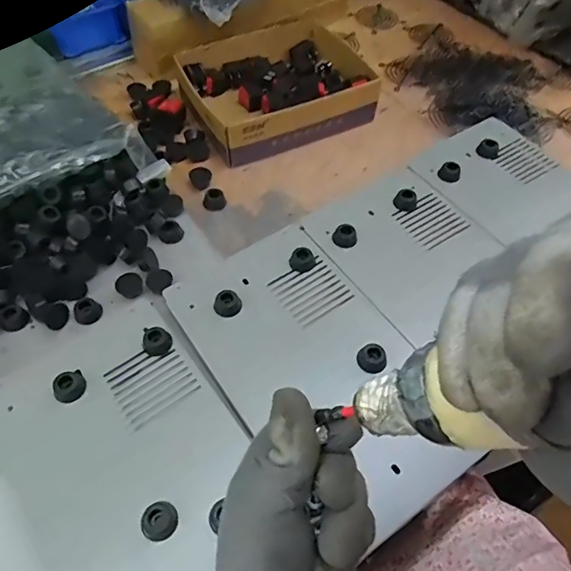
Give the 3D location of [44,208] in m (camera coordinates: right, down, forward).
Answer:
(-0.230, -0.073, 0.465)

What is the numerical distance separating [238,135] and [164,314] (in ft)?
0.70

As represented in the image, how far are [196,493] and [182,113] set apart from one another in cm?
42.4

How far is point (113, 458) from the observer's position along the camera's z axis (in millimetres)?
365

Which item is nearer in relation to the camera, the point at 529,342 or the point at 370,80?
the point at 529,342

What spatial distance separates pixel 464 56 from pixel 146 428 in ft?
2.07

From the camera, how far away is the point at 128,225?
1.607 ft

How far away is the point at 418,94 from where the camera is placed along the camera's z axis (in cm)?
64.3

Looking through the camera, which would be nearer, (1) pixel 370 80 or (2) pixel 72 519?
(2) pixel 72 519

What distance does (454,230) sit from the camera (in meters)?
0.49

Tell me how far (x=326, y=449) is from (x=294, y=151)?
40.3 cm

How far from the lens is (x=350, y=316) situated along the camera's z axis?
43.7cm

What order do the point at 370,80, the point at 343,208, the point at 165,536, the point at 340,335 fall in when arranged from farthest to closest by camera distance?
the point at 370,80, the point at 343,208, the point at 340,335, the point at 165,536

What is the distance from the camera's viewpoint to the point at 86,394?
38.9 centimetres

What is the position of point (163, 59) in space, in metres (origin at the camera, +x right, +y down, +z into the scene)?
(-0.155, -0.287, 0.617)

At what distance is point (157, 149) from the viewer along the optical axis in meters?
0.56

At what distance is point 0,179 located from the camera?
44.6cm

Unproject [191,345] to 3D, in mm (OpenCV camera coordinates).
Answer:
(-80, 51, 416)

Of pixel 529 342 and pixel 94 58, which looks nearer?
pixel 529 342

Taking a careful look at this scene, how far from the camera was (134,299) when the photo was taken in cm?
45.0

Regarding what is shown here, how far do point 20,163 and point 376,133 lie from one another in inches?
15.40

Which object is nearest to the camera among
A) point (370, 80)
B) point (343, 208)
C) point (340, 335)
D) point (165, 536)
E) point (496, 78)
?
point (165, 536)

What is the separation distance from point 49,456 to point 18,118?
0.33 m
